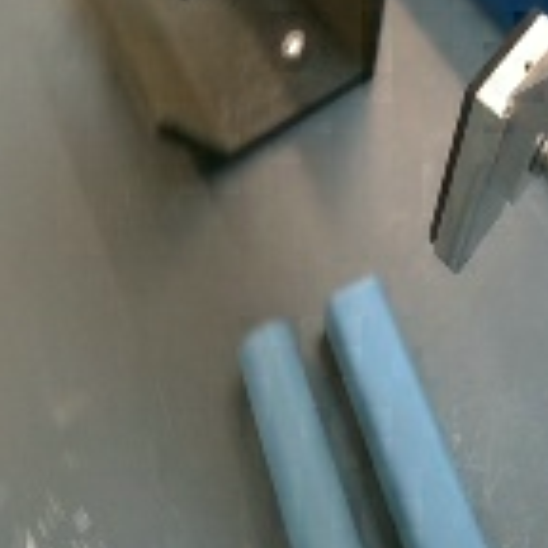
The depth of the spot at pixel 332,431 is 207 mm.
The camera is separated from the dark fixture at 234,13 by 274 mm.
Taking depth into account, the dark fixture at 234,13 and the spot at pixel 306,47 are 38 mm apart.
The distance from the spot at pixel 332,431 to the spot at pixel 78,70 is 168 mm.
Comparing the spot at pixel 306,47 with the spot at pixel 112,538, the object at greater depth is the spot at pixel 306,47.
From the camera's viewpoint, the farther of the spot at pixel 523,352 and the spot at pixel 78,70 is the spot at pixel 78,70.
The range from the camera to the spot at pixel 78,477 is 202 mm.
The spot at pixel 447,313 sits 224 mm from the camera.
